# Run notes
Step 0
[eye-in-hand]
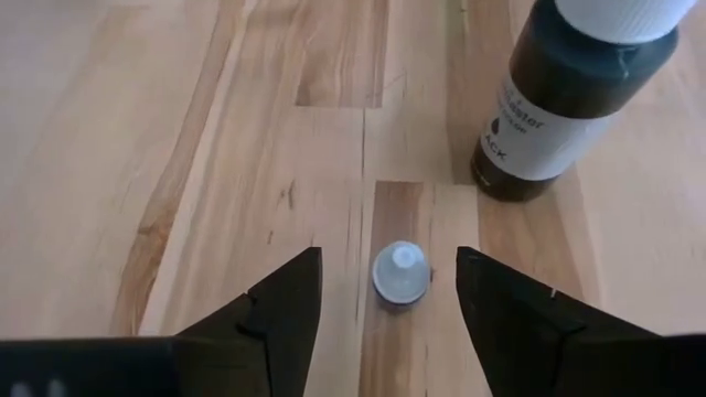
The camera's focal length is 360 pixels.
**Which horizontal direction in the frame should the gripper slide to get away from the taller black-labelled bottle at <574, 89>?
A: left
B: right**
A

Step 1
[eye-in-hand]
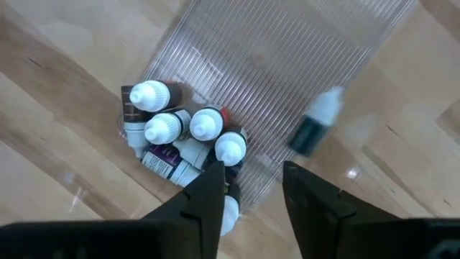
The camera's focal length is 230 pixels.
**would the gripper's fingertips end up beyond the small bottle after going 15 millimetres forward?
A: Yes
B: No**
B

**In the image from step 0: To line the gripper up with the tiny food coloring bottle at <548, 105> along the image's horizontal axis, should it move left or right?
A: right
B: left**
A

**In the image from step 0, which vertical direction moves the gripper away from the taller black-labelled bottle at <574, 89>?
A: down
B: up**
A

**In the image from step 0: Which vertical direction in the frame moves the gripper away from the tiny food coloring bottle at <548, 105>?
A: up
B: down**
B

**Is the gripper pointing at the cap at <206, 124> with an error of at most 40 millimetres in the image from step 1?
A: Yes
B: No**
A

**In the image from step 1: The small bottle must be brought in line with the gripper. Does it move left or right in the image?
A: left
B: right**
B

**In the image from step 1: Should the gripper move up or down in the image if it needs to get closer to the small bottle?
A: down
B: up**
B

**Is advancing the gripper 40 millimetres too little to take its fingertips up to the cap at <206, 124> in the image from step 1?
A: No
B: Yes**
A

